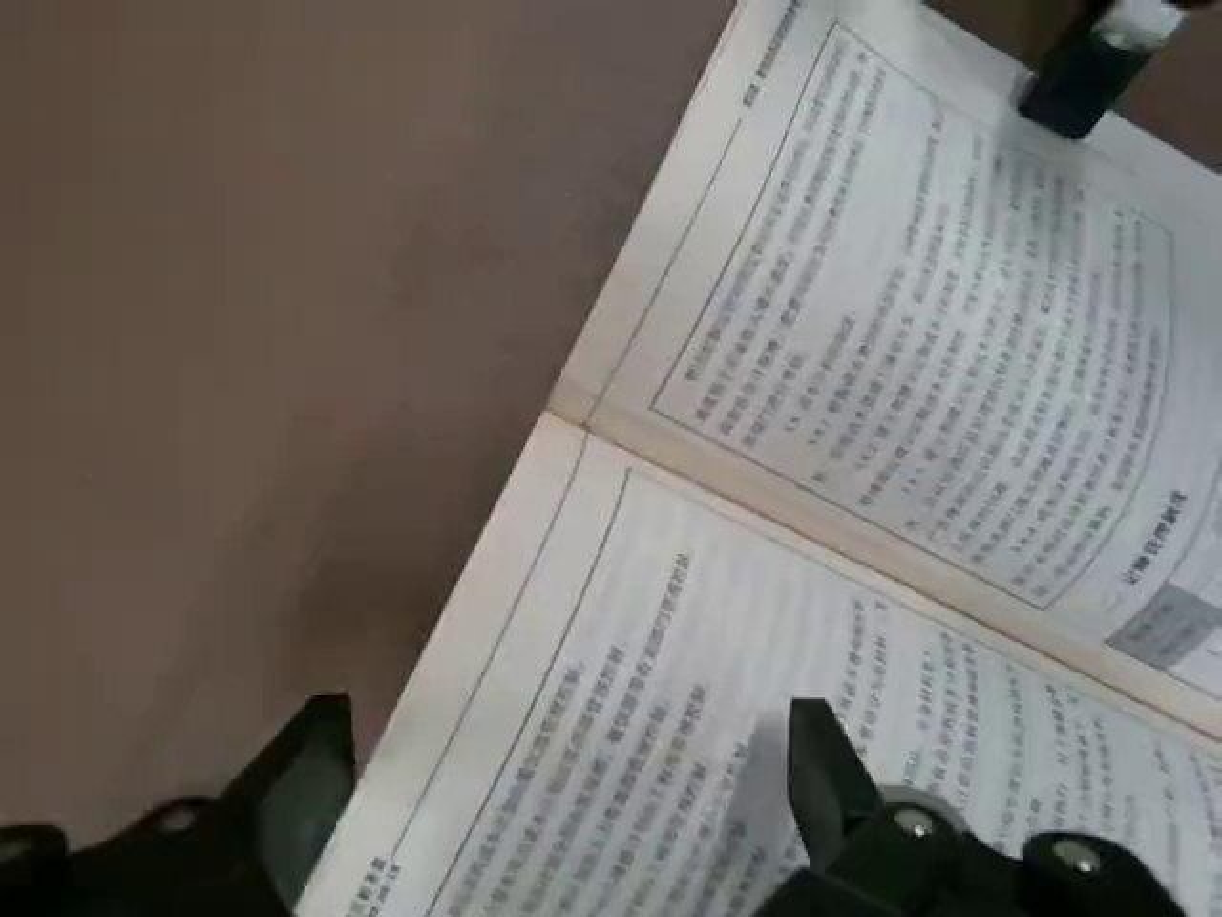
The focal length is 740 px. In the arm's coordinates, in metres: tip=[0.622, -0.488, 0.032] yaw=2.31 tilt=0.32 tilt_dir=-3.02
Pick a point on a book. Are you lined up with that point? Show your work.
Book: at (871, 449)
Where the gripper would land: (575, 709)
Offset right in the picture ≈ 0.074 m
Offset up in the picture ≈ 0.059 m
Picture right, in the arm's axes = (cos(yaw), sin(yaw)) = (cos(2.31), sin(2.31)) = (-0.674, 0.739)
Picture up, in the arm's axes = (-sin(yaw), cos(yaw)) = (-0.739, -0.674)
Move = offset right × picture right + offset up × picture up = 0.074 × (-0.674, 0.739) + 0.059 × (-0.739, -0.674) = (-0.093, 0.015) m
Target = tip + move = (0.622, -0.488) + (-0.093, 0.015) = (0.529, -0.473) m
Length of the move = √((-0.093)² + 0.015²) = 0.094 m
Lined up (within 0.02 m)? 0.094 ≥ 0.02, so no
